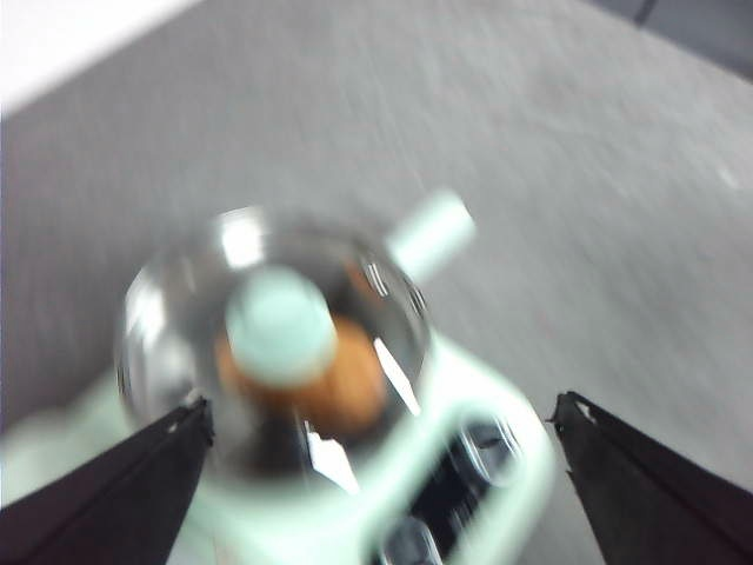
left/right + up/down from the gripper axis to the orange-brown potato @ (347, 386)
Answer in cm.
left by 2.0 centimetres, down by 7.4 centimetres
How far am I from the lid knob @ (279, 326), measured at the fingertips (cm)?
approximately 12.1 centimetres
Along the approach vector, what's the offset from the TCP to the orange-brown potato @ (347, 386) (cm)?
approximately 13.2 centimetres
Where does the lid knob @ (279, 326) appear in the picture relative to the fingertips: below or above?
above
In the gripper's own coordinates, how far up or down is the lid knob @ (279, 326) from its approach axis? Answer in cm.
down by 2.9 centimetres
